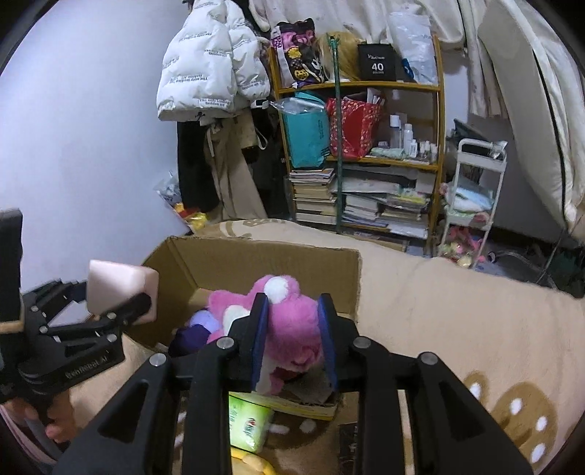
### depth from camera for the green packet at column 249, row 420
Roughly 16.4 cm from the viewpoint.

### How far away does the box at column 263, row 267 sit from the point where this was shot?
It's 26.7 cm away.

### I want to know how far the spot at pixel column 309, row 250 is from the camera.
Maybe 23.4 cm.

